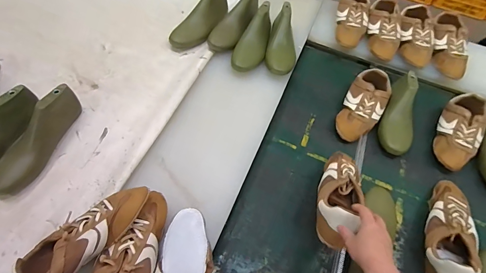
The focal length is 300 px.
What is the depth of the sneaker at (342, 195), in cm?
64.0
